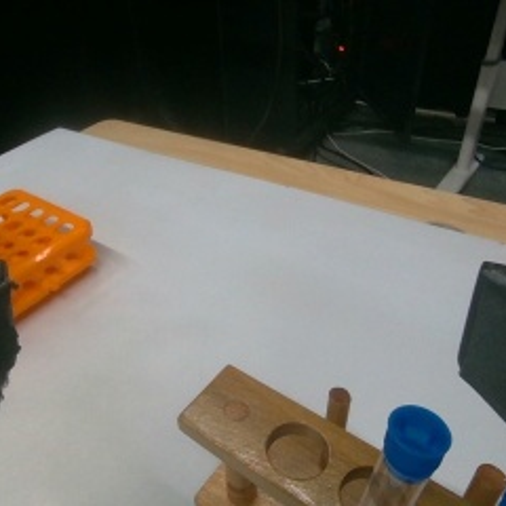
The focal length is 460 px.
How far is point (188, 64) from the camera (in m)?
1.640
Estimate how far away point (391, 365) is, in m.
0.293
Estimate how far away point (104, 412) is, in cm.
29.1
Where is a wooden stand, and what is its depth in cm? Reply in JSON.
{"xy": [289, 454], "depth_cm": 17.4}
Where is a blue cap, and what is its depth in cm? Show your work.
Position in the image: (418, 435)
Endpoints: (398, 474), (429, 412)
Size in pixels = √((429 - 398)² + (474 - 412)²) = 69 px
Real size ≈ 2.0 cm
Depth = focal length × real size / size in pixels = 460 × 2.0 / 69 = 13.3 cm
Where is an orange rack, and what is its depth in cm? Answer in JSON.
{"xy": [32, 237], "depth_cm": 38.0}
